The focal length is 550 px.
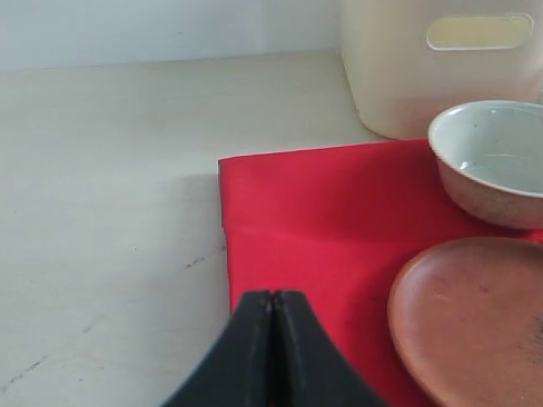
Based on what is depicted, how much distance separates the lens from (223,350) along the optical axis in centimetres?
8.9

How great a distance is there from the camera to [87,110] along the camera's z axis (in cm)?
56.1

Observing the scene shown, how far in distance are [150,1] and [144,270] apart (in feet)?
1.197

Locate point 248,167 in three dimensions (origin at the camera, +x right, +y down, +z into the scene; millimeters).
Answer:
(-19, -30, 453)

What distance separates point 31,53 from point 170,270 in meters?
0.398

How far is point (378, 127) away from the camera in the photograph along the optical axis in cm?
50.0

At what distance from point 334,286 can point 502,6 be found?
0.248 metres

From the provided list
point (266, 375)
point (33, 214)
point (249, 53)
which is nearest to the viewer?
point (266, 375)

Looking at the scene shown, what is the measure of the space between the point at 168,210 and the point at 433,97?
0.788ft

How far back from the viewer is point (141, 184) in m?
0.454

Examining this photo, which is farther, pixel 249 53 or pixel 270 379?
pixel 249 53

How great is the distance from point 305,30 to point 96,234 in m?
0.378

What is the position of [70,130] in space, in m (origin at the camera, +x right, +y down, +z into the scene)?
(-0.194, -0.070, 0.528)

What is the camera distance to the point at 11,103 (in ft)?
1.891

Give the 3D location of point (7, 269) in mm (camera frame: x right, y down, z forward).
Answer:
(-180, 45, 379)

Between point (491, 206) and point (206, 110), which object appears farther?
point (206, 110)

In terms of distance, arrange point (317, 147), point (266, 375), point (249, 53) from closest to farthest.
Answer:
point (266, 375) < point (317, 147) < point (249, 53)

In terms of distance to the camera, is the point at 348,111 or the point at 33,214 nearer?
the point at 33,214

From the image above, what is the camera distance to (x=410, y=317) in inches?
12.28

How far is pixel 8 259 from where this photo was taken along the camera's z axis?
0.386 m

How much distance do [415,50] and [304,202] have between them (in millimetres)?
153

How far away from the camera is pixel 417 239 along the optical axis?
0.380 m

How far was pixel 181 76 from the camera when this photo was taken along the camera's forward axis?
0.621m
